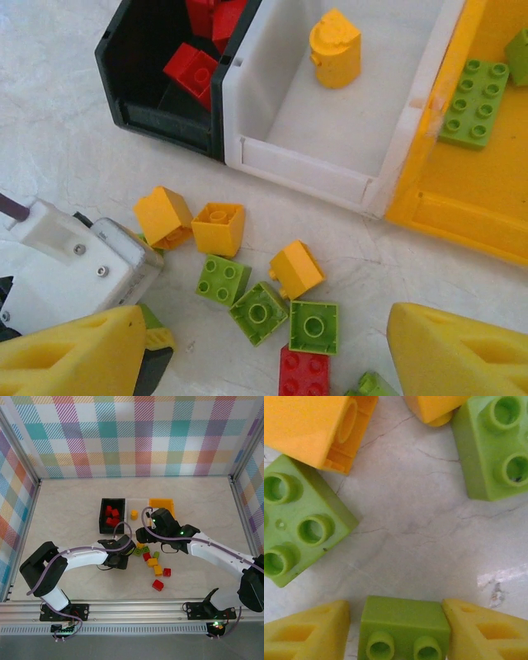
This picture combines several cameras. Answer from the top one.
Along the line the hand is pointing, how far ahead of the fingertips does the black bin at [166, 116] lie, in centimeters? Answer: About 19.5 cm.
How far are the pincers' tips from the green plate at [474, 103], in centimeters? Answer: About 22.3 cm.
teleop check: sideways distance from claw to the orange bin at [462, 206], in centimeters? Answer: Right: 11.2 cm.
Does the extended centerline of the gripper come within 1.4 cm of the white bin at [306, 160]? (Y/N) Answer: N.
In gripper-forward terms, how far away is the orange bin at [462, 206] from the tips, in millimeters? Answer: About 94 mm.
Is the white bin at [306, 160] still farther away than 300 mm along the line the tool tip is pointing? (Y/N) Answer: N.
